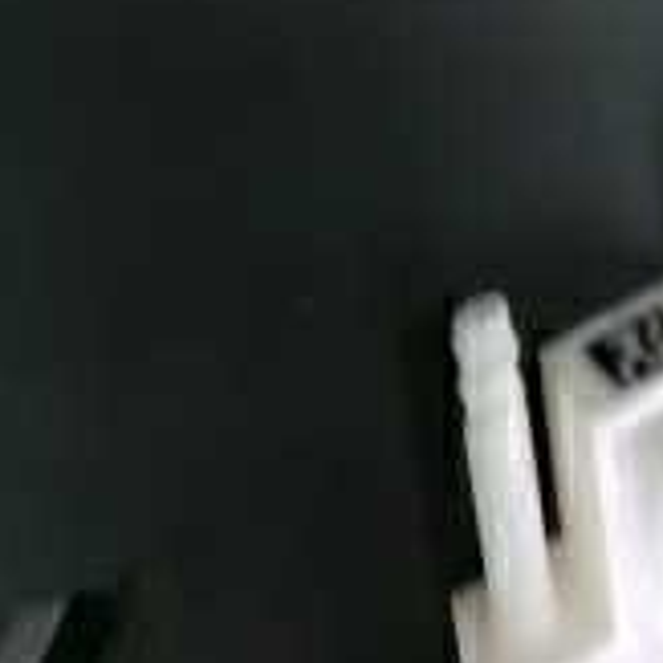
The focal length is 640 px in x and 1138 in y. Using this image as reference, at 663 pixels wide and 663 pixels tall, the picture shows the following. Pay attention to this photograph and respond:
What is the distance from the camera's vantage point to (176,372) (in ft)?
0.510

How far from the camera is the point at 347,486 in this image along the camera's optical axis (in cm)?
16.1

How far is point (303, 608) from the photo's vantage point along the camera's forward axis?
0.542 feet

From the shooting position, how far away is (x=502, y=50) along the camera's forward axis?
0.147 meters

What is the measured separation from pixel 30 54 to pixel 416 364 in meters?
0.095

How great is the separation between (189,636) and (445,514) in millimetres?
66

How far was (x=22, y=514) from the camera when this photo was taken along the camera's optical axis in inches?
6.25

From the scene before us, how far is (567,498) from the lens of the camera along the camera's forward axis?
15.7cm

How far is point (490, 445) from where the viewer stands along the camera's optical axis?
0.143 m

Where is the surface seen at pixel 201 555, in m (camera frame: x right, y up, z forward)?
(-0.032, -0.031, 0.162)

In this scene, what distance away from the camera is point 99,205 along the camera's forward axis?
149mm

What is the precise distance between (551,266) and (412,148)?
39mm

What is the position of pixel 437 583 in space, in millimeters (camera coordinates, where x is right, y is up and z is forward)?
(27, -37, 166)

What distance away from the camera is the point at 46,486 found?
158mm

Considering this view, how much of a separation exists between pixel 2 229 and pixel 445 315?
0.333 feet

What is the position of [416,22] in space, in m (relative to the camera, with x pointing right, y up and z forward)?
(0.020, 0.040, 0.146)

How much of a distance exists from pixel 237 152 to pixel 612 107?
0.294 ft

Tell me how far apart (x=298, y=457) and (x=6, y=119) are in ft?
0.254
